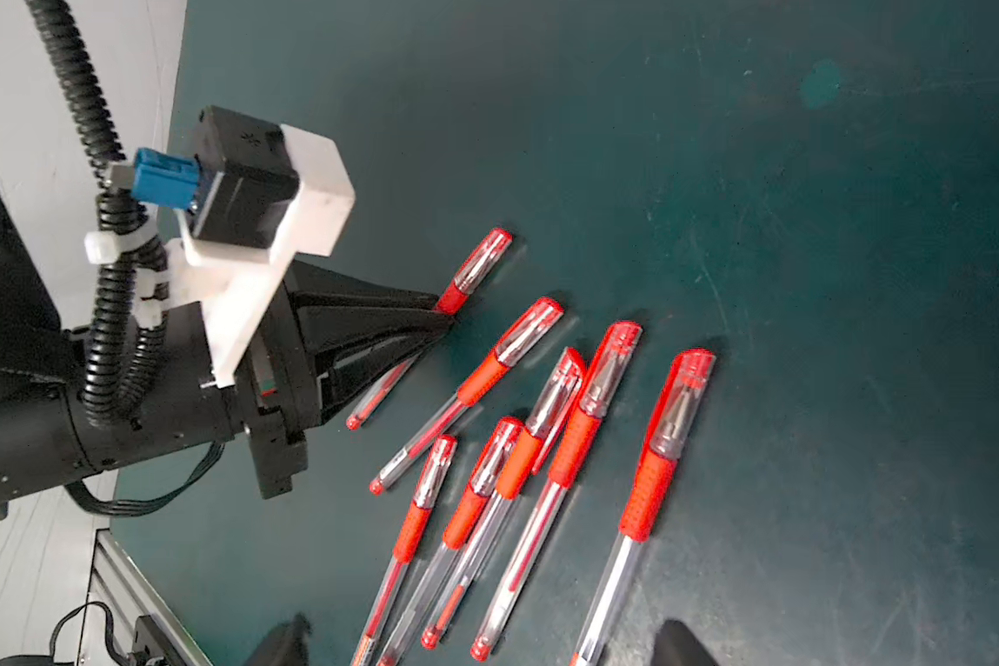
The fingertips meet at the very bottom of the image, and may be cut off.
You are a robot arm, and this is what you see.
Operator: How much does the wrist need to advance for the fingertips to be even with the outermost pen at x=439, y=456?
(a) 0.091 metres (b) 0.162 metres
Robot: b
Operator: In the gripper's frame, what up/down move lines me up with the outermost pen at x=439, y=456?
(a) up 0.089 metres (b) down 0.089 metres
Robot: b
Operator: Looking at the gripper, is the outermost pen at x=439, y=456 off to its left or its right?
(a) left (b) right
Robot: a
